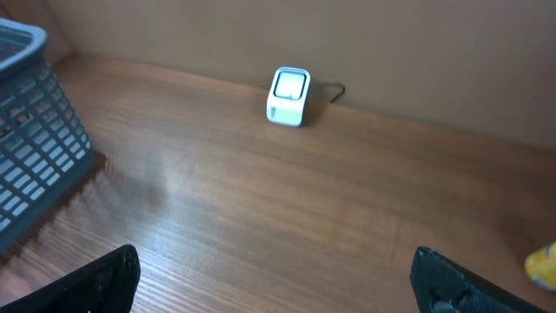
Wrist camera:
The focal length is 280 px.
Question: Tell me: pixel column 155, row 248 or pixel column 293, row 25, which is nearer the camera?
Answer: pixel column 155, row 248

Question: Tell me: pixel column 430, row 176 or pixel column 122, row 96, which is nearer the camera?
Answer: pixel column 430, row 176

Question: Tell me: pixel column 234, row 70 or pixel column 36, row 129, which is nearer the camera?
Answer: pixel column 36, row 129

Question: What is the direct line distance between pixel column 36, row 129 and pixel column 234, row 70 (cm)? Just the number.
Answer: 48.6

